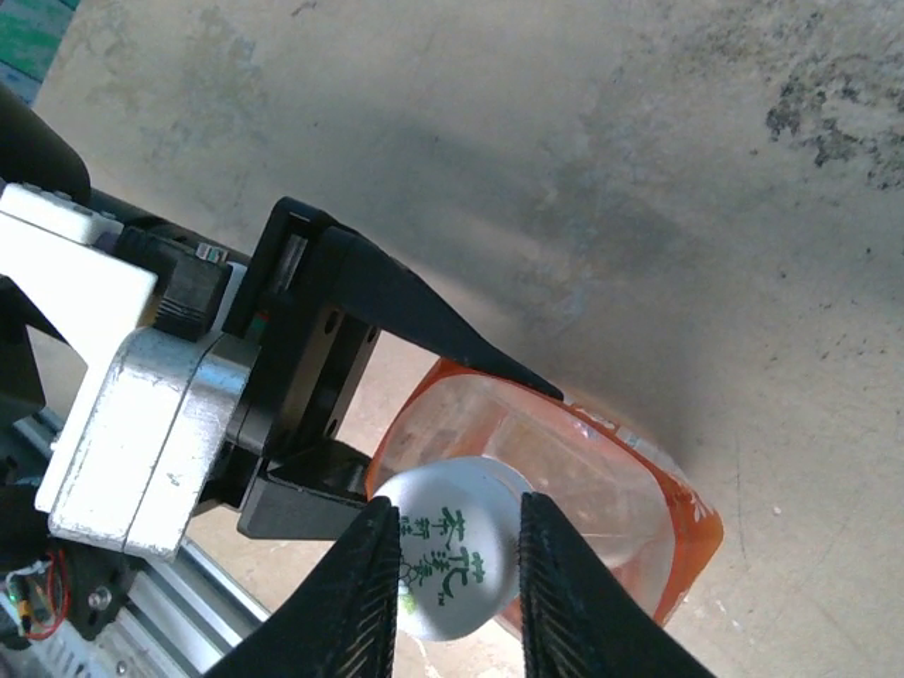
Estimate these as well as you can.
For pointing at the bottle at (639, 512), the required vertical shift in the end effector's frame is down.
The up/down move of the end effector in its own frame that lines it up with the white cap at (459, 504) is 0.4 cm up.
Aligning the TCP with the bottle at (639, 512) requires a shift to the right.
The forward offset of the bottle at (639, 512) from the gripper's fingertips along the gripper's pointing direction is 3.4 cm.
